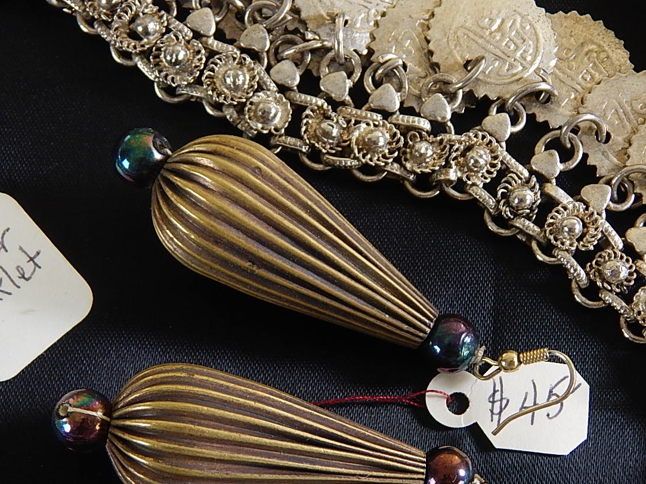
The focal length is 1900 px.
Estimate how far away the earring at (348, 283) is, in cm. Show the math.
Opposite edges: (123, 139), (535, 412)
Actual span ≈ 7.1 cm
Span in pixels = √((535 − 123)² + (412 − 139)²) = 494 px
Distance = focal length × actual span / span in pixels = 1900 × 7.1 / 494 = 27.3 cm
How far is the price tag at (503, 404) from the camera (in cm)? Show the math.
Opposite edges: (424, 398), (588, 412)
Actual span ≈ 2.4 cm
Span in pixels = √((588 − 424)² + (412 − 398)²) = 165 px
Distance = focal length × actual span / span in pixels = 1900 × 2.4 / 165 = 27.6 cm
